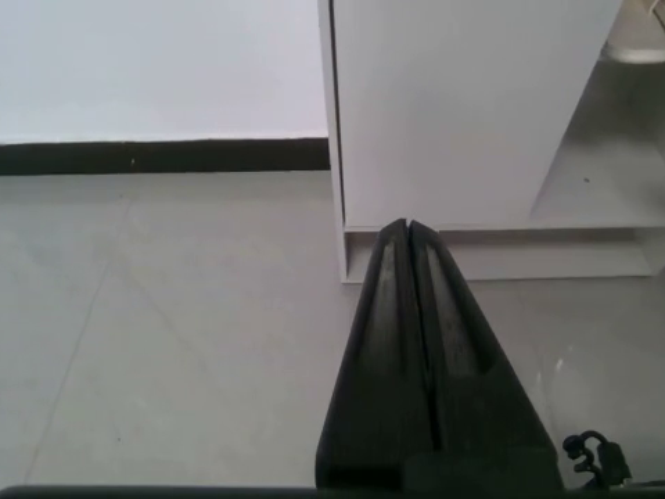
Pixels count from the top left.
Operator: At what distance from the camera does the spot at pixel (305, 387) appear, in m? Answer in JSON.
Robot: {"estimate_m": 0.599}
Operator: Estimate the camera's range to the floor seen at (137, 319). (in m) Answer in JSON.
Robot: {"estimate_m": 0.670}
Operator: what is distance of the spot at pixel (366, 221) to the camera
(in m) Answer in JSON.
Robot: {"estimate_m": 0.561}
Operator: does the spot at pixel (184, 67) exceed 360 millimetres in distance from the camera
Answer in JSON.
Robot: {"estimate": true}
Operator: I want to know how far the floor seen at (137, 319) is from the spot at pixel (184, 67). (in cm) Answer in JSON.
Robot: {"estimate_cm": 37.8}
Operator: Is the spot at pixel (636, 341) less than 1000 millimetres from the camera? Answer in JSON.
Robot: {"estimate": true}
